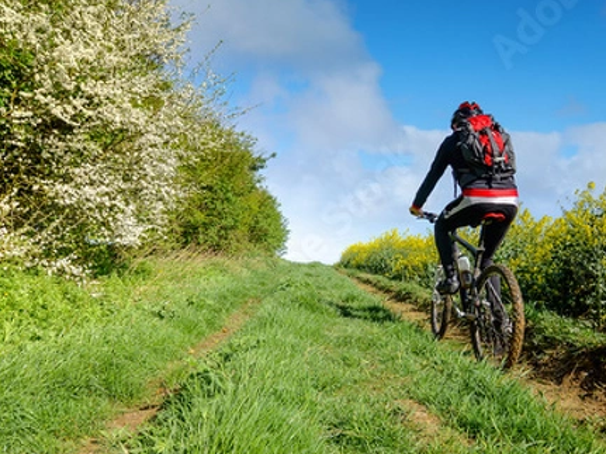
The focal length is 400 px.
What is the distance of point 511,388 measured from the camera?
277cm

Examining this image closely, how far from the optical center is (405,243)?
694 inches

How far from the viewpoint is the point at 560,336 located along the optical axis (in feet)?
13.6

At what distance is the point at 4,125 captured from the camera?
21.6 feet

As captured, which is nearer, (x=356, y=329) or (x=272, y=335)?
(x=272, y=335)

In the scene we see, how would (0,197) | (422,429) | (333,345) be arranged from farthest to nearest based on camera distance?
(0,197)
(333,345)
(422,429)

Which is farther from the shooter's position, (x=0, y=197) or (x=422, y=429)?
(x=0, y=197)

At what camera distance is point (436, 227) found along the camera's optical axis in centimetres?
495

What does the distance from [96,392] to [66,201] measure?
4035 mm

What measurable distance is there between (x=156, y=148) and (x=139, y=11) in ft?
11.5

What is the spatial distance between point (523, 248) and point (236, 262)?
10853mm

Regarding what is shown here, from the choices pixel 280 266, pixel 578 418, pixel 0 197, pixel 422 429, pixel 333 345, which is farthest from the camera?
pixel 280 266

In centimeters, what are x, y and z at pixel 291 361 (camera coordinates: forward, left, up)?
(339, 8, -116)

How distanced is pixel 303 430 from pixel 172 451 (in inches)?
25.0

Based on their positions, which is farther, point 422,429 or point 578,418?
point 578,418

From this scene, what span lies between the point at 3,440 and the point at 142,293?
4.72 meters

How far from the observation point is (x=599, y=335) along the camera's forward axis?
156 inches

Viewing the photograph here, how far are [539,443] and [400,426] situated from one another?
78 centimetres

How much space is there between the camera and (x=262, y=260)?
790 inches

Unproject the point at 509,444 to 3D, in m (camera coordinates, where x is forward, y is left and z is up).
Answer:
(2.06, -1.15, -1.21)

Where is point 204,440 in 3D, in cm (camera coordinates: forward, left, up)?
(187, 45, -99)

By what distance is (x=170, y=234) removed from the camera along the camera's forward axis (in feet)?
40.5

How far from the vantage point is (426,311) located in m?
7.85
